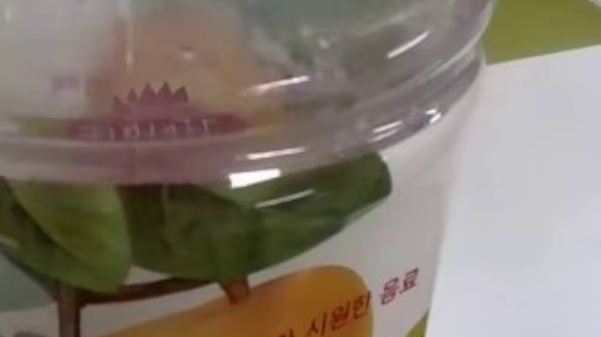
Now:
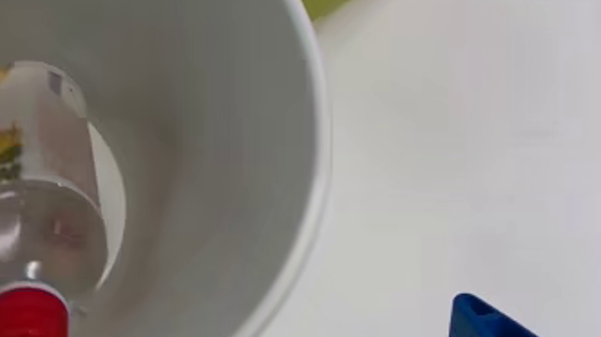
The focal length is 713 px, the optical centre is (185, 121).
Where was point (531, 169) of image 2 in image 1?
[588, 276]
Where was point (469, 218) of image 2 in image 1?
[511, 315]
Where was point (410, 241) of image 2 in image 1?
[443, 327]
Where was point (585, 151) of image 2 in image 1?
out of view
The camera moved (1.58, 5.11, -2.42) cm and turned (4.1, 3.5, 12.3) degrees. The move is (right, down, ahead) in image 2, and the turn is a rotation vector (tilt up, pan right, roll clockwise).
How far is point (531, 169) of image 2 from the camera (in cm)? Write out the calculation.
Match in image 1: (588, 276)
Lens distortion: small
Corrected for the turn = (588, 276) rotated by (-4.1, -3.5, -12.3) degrees = (566, 240)
Parallax in y = 240 - 169 = 71 px
Pixels from centre = 240 - 121 = 119 px
Depth = (focal length * move down - pixels from centre * move ahead) / parallax = (713 * 5.11 - 119 * (-2.42)) / 71 = (3643.43 - (-287.98)) / 71 = 3931.41 / 71 = 55.4 cm
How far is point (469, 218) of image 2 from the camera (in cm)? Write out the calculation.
Match in image 1: (511, 315)
Lens distortion: small
Corrected for the turn = (511, 315) rotated by (-4.1, -3.5, -12.3) degrees = (504, 295)
Parallax in y = 295 - 218 = 77 px
Pixels from centre = 295 - 121 = 174 px
Depth = (focal length * move down - pixels from centre * move ahead) / parallax = (713 * 5.11 - 174 * (-2.42)) / 77 = (3643.43 - (-421.08)) / 77 = 4064.51 / 77 = 52.8 cm
